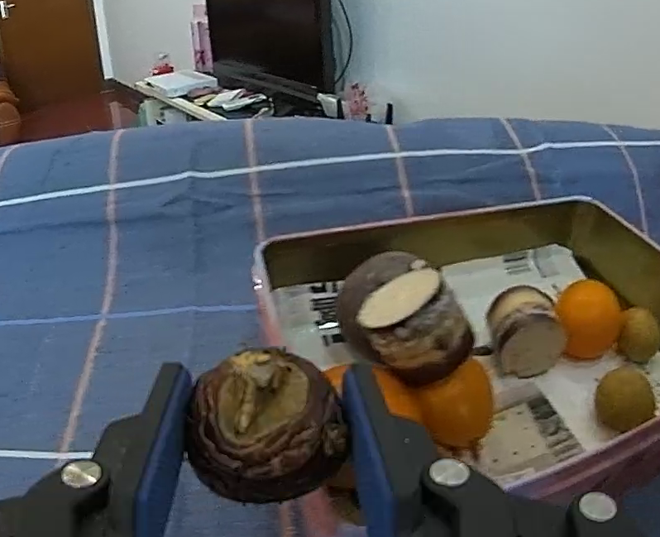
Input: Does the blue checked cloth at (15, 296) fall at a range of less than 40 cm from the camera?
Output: Yes.
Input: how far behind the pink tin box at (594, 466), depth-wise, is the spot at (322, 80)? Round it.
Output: 136 cm.
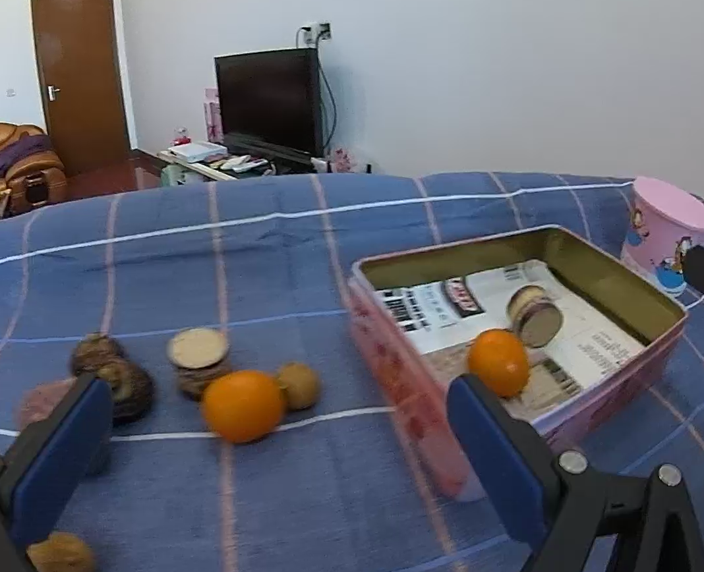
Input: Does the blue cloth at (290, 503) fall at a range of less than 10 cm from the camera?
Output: No.
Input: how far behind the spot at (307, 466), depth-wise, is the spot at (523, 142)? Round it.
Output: 90 cm.
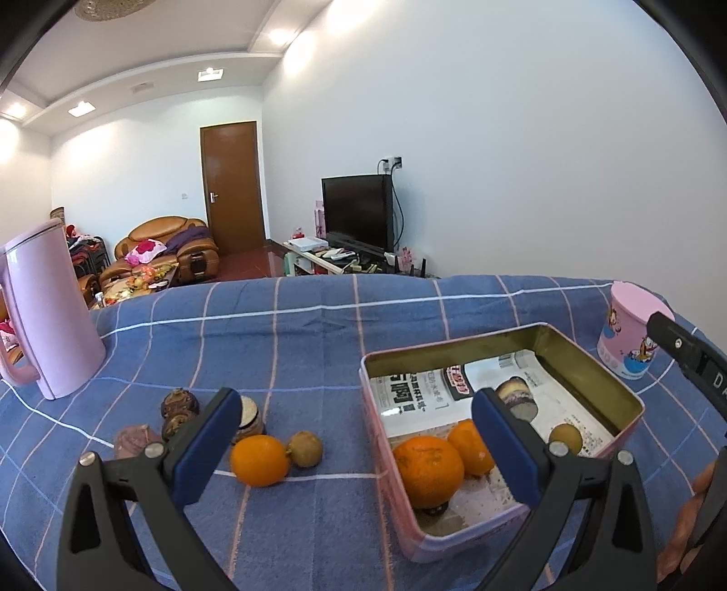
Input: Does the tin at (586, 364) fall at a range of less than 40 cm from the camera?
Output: Yes.
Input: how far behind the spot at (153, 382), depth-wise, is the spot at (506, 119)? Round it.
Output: 59 cm.
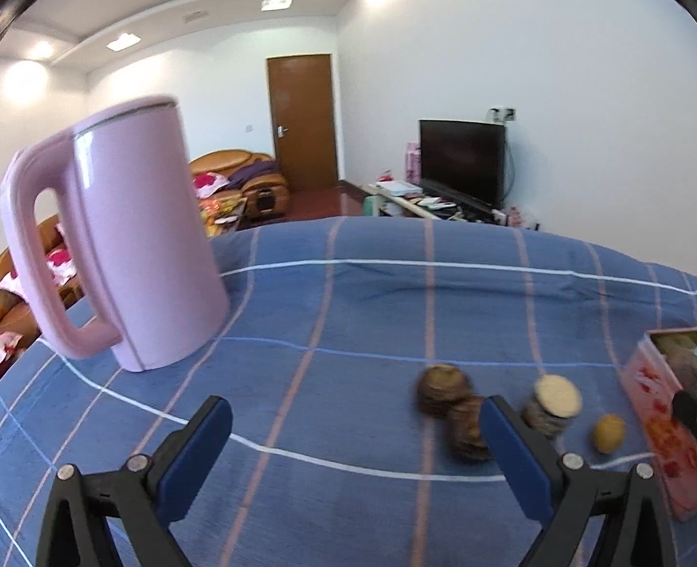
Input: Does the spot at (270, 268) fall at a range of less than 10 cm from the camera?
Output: No.
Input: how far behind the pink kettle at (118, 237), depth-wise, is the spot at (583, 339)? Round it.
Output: 4 cm.
